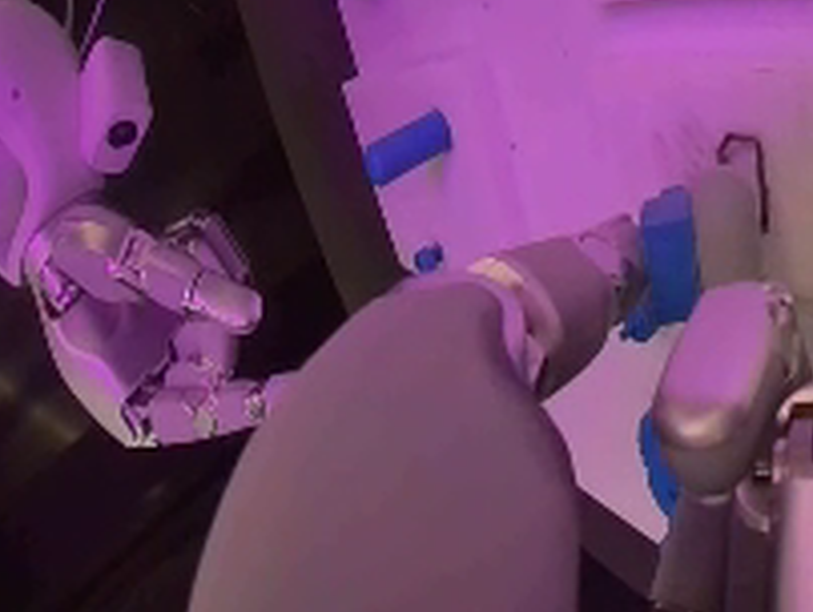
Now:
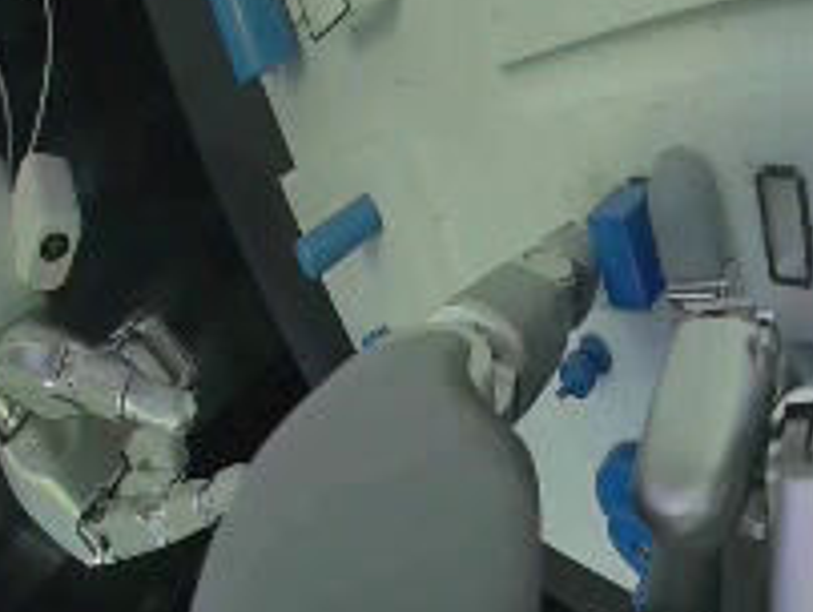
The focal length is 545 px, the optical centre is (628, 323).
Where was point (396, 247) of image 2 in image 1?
[463, 168]
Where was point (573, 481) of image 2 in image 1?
[618, 430]
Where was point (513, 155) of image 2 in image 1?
[603, 93]
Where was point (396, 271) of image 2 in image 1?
[460, 194]
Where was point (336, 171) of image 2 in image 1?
[406, 83]
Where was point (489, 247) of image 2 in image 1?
[562, 181]
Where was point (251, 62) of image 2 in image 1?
out of view
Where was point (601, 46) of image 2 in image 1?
[712, 1]
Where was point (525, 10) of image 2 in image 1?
out of view
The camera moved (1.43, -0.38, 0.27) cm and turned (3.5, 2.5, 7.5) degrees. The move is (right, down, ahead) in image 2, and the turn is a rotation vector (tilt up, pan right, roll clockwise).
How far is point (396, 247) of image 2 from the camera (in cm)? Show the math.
In image 1: (463, 168)
Lens distortion: too large to triangulate
Depth by eye ≈ 23.2 cm
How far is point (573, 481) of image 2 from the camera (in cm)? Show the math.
In image 1: (618, 430)
Lens distortion: too large to triangulate
Depth by eye ≈ 26.1 cm
